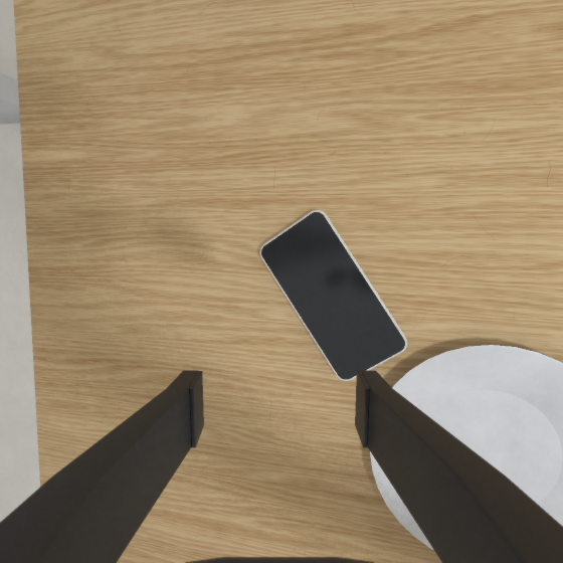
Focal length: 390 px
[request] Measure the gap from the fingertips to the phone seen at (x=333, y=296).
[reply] 22.8 cm
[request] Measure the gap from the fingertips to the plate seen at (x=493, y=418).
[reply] 29.1 cm
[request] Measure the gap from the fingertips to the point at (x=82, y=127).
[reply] 41.0 cm
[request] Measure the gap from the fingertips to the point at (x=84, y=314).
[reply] 37.5 cm
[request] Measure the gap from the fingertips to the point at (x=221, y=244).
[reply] 27.0 cm
